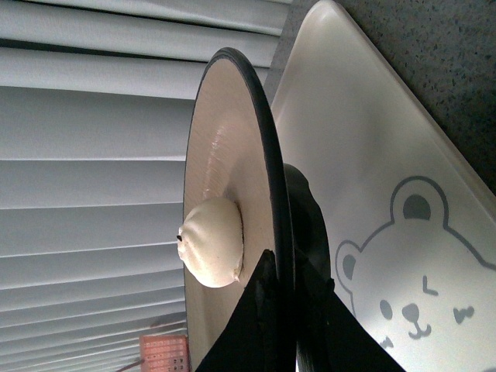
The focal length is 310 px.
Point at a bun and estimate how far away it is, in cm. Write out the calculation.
Pixel: (211, 241)
Edges: (208, 199), (212, 288)
Size in the image = √((212 − 208)² + (288 − 199)²) = 89 px
Actual size ≈ 5.3 cm
Depth = focal length × actual size ÷ size in the image = 310 × 5.3 ÷ 89 = 18.5 cm
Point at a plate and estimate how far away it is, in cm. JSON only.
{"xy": [233, 155], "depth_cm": 18.7}
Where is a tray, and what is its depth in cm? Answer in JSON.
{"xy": [364, 186], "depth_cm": 18.0}
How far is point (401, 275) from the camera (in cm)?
15.5
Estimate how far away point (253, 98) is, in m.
0.098
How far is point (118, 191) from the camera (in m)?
0.478
